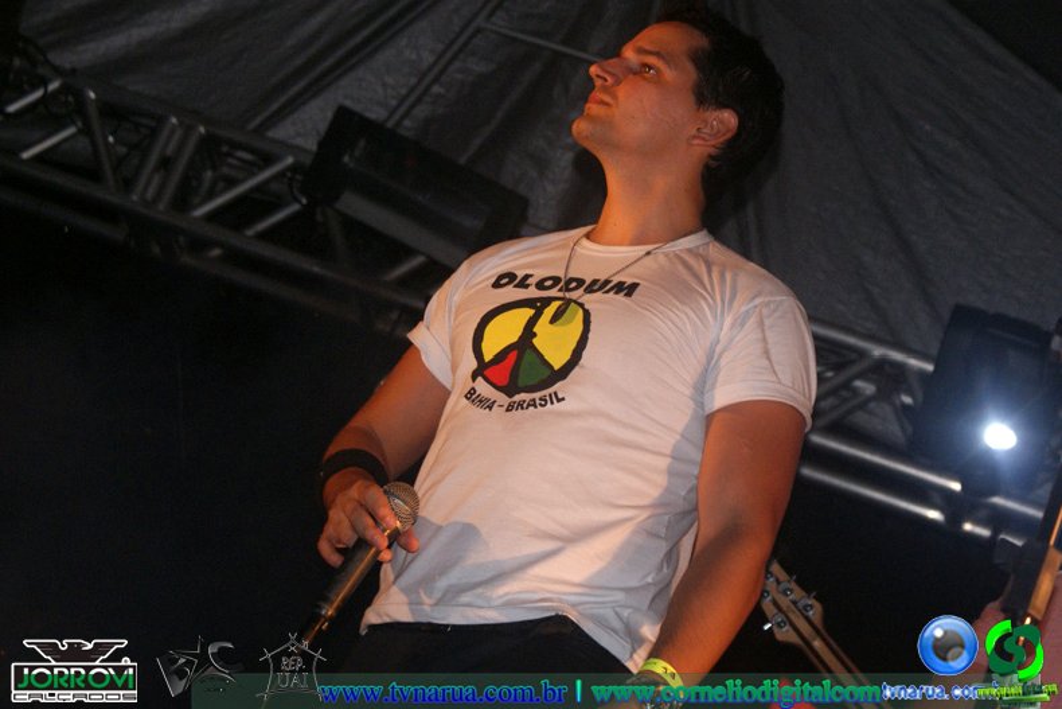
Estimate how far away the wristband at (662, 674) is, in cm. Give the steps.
Edges: (640, 666), (683, 683)
Actual span parallel to the image plane ≈ 4.9 cm
Span in pixels = √((683 − 640)² + (683 − 666)²) = 46 px
Focal length ≈ 2660 px
Depth = focal length × actual span / span in pixels = 2660 × 4.9 / 46 = 283.3 cm
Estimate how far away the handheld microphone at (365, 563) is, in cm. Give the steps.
Edges: (403, 482), (308, 647)
Actual span parallel to the image plane ≈ 20.9 cm
Span in pixels = √((403 − 308)² + (647 − 482)²) = 190 px
Depth = focal length × actual span / span in pixels = 2660 × 20.9 / 190 = 292.6 cm
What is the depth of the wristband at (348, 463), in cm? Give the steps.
Edges: (318, 473), (385, 467)
Actual span parallel to the image plane ≈ 7.2 cm
Span in pixels = √((385 − 318)² + (473 − 467)²) = 67 px
Depth = focal length × actual span / span in pixels = 2660 × 7.2 / 67 = 285.9 cm
